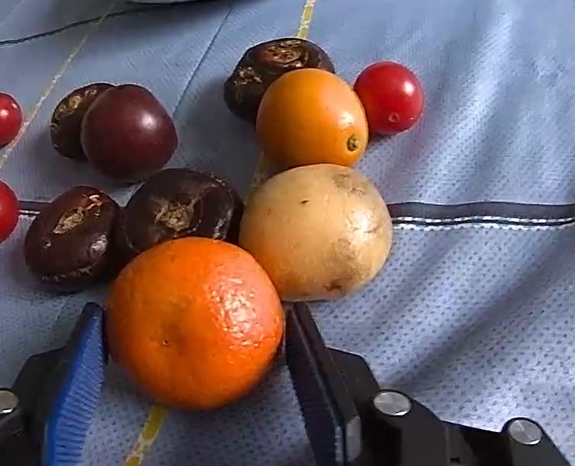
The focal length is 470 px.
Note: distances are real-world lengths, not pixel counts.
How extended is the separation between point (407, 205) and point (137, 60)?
176 mm

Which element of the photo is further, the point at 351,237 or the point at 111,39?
the point at 111,39

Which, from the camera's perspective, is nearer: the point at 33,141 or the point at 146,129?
the point at 146,129

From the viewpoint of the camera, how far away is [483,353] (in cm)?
11.1

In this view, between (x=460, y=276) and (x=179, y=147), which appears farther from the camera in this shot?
(x=179, y=147)

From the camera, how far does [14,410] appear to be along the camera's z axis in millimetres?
66

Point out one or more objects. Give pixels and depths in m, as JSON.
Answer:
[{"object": "red tomato", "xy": [387, 97], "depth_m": 0.157}, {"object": "plum", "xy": [129, 133], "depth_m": 0.165}, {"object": "blue tablecloth", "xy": [537, 150], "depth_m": 0.150}, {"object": "smooth orange fruit", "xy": [311, 118], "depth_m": 0.141}, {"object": "pale tan fruit", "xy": [315, 231], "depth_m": 0.123}]

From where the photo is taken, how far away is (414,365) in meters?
0.121

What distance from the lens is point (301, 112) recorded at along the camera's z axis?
142 mm

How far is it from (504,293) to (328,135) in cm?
7.2

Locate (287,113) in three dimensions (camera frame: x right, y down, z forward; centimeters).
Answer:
(0.1, -3.7, 14.3)

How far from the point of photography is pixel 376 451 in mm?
72

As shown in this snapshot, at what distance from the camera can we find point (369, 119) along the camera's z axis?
162 mm

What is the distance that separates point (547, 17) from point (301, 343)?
0.659ft

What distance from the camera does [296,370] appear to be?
10.3 cm

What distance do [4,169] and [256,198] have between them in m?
0.168

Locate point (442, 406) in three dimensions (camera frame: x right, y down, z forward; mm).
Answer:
(39, 42, 105)

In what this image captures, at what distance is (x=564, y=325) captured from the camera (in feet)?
0.355
